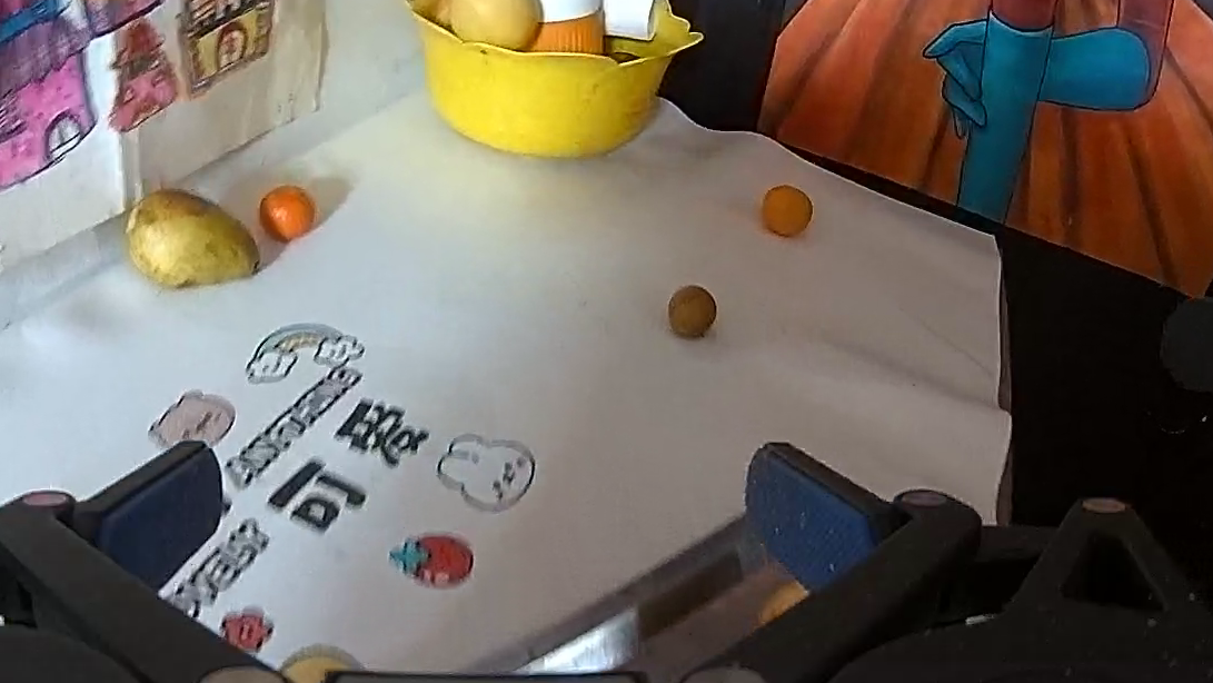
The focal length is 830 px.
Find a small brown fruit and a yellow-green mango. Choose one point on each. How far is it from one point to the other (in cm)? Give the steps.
Small brown fruit: at (692, 310), depth ≈ 42.7 cm
Yellow-green mango: at (189, 238), depth ≈ 40.1 cm
Difference across the image ≈ 26.2 cm
Depth difference = 42.7 − 40.1 = 2.6 cm
Total distance = √(difference across the image² + depth difference²) = √(26.2² + 2.6²) = 26.3 cm
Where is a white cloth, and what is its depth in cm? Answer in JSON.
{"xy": [566, 323], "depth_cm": 43.5}
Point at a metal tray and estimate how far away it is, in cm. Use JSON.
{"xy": [619, 630], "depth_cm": 26.9}
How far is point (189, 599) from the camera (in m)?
0.272
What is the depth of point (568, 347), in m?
0.419
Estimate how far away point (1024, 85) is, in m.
0.698
